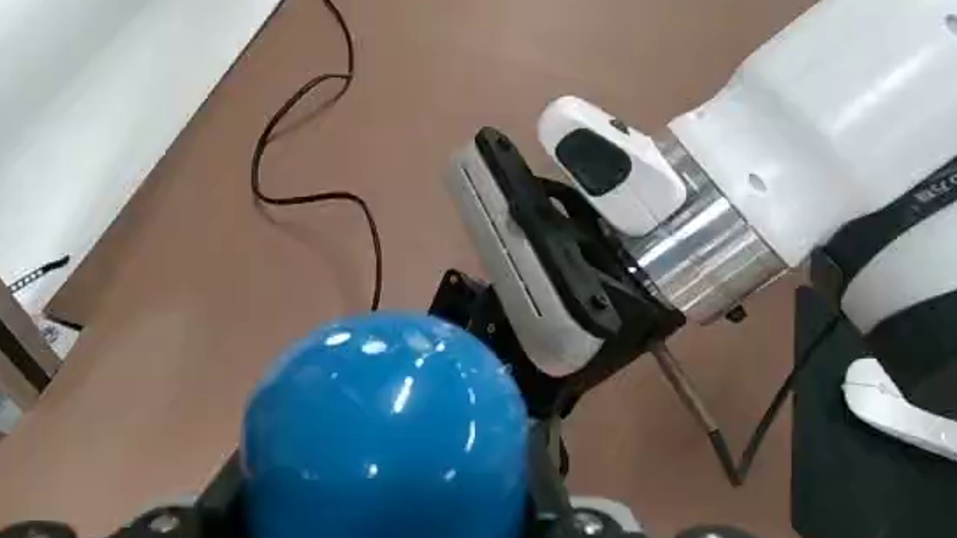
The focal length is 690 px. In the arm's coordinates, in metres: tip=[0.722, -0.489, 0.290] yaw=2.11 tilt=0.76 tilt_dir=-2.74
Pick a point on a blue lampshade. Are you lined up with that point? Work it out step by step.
Blue lampshade: pixel (384, 461)
Where the gripper would land if it went straight down: (400, 455)
Gap right in the image ≈ -0.005 m
Gap up in the image ≈ -0.017 m
Image right, in the arm's axes = (cos(yaw), sin(yaw)) = (cos(2.11), sin(2.11)) = (-0.513, 0.858)
Image up, in the arm's axes = (-sin(yaw), cos(yaw)) = (-0.858, -0.513)
Move = gap right × image right + gap up × image up = -0.005 × (-0.513, 0.858) + (-0.017) × (-0.858, -0.513) = (0.017, 0.004) m
Target = tip + move = (0.722, -0.489) + (0.017, 0.004) = (0.739, -0.485) m
Length of the move = √(0.017² + 0.004²) = 0.017 m
Lined up (within 0.02 m)? 0.017 < 0.02, so yes
